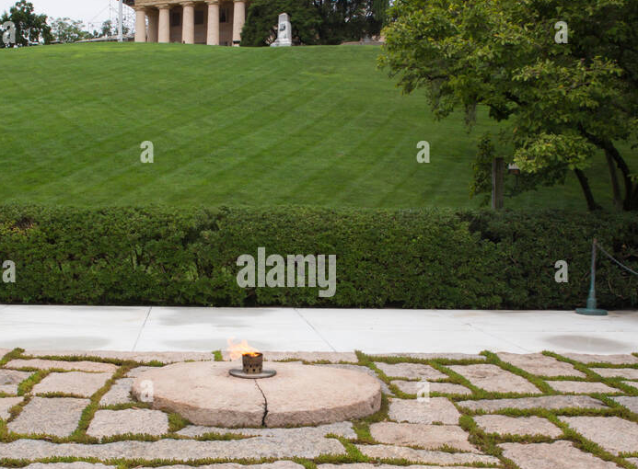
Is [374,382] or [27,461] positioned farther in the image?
[374,382]

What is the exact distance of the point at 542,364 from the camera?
7836 mm

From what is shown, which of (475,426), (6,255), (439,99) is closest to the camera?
(475,426)

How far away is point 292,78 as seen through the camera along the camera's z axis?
34.2 meters

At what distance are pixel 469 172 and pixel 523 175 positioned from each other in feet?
26.7

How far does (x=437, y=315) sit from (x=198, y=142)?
51.0 ft

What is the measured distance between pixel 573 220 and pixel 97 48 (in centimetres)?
3592

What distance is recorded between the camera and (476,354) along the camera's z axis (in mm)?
8340

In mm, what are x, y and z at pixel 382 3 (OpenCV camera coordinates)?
(4175, -15334, 52011)

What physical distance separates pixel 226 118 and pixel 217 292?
670 inches

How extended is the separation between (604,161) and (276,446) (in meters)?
24.4

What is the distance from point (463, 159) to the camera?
2562 cm

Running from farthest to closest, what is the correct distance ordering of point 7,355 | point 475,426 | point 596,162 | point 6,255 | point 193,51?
point 193,51 → point 596,162 → point 6,255 → point 7,355 → point 475,426

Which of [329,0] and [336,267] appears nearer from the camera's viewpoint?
[336,267]

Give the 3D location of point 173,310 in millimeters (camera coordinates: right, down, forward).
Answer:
(-2276, 1190, 11466)

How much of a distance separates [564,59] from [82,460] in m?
11.3

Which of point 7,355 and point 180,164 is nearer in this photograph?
point 7,355

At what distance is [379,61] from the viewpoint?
1557 centimetres

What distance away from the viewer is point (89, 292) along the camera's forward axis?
465 inches

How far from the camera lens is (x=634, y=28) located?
44.2 ft

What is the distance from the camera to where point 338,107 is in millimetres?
30067

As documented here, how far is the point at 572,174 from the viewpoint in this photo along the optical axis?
25.0 metres

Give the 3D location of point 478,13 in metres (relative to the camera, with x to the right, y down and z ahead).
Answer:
(2.65, -3.67, 13.07)
